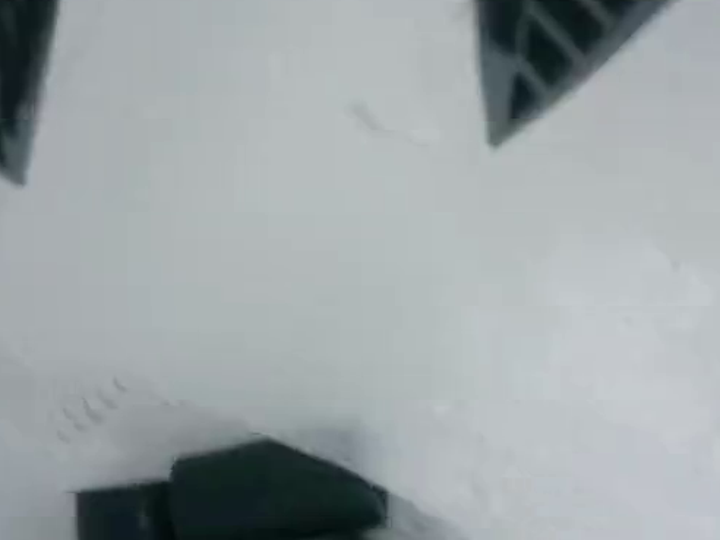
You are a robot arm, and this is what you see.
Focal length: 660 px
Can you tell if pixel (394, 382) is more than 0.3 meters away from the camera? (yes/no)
no
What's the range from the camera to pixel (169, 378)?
0.239 meters
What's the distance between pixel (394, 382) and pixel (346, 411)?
0.021 meters
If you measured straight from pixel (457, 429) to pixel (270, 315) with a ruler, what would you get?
0.080 meters
